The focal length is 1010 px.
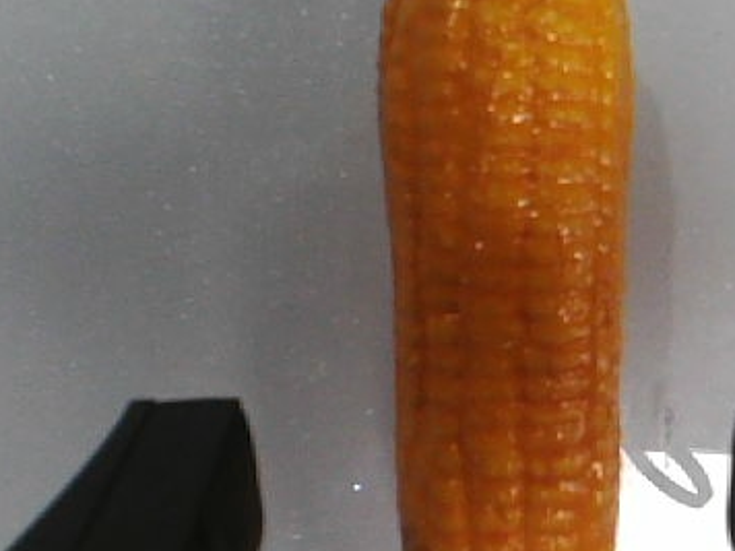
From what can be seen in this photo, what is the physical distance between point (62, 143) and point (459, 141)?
0.305 ft

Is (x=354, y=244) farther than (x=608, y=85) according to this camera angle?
Yes

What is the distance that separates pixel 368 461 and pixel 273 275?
4.2cm

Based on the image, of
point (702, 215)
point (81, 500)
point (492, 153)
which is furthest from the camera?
point (702, 215)

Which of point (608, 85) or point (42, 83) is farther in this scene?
point (42, 83)

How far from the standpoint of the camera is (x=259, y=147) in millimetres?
207

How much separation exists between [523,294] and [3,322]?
0.112 meters

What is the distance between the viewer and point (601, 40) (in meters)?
0.157

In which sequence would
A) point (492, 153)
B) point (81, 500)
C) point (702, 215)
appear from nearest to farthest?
point (81, 500), point (492, 153), point (702, 215)

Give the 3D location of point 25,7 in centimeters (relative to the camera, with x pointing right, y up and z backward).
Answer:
(-6.8, 5.4, -21.0)

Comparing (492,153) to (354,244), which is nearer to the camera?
(492,153)

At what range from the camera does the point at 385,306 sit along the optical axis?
207 mm

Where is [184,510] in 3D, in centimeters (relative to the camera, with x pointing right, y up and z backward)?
(-1.6, -2.1, -9.7)

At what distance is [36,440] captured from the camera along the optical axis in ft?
0.708

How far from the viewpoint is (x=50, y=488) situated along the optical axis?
216 mm

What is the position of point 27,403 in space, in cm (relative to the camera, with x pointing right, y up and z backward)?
(-6.7, -2.5, -21.5)

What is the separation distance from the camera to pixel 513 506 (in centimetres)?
16.2

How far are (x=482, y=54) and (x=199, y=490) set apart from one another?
0.280 feet

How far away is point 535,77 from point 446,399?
53 mm

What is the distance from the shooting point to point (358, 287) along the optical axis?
8.14 inches

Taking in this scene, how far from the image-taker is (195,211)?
20.9 centimetres

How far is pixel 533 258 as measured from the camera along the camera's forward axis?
0.157 metres
